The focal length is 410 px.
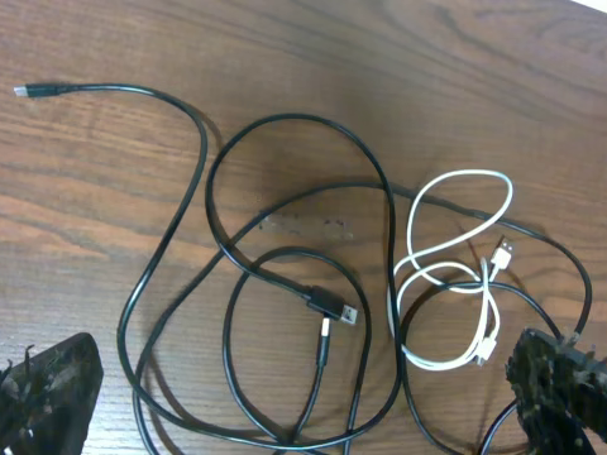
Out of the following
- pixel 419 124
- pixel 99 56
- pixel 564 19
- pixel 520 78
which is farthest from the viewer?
pixel 564 19

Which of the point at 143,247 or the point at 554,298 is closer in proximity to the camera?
the point at 143,247

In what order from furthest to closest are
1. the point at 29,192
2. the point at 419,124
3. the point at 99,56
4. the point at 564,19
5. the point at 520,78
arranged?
1. the point at 564,19
2. the point at 520,78
3. the point at 419,124
4. the point at 99,56
5. the point at 29,192

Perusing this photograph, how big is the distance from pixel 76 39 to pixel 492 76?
37.3 cm

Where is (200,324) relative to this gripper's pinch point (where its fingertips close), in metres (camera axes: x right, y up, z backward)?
(-0.072, -0.034, -0.196)

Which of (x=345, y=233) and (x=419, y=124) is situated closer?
(x=345, y=233)

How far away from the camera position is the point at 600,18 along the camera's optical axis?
0.464m

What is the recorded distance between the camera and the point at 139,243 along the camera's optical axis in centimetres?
29.0

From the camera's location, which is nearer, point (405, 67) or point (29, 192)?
point (29, 192)

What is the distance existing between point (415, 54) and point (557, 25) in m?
0.188

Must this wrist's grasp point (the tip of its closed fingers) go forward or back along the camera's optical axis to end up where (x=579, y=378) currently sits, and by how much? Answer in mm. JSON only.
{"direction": "back", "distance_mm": 21}

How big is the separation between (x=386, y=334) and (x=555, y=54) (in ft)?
1.159

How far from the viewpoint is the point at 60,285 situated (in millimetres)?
272

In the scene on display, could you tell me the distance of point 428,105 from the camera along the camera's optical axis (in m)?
0.379

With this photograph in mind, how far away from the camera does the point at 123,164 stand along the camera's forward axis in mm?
297

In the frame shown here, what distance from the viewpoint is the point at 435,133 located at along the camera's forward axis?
375 mm

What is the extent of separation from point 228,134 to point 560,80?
35.6 centimetres

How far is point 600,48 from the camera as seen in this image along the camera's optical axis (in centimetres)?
45.5

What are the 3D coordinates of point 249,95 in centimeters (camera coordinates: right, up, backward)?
(-4.4, 10.8, -33.4)

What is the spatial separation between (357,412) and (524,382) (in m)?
0.242

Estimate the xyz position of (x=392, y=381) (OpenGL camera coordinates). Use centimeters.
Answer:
(6.9, -12.0, -32.1)

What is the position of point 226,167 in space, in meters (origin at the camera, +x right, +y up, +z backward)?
(-0.059, 0.047, -0.317)

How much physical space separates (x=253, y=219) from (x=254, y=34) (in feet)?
0.527

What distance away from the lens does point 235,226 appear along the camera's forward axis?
1.020 ft

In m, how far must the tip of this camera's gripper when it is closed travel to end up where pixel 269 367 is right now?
0.216

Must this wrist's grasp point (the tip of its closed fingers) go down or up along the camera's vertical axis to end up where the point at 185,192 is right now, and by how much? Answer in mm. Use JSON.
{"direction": "up", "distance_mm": 60}

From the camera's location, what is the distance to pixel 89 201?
0.939 feet
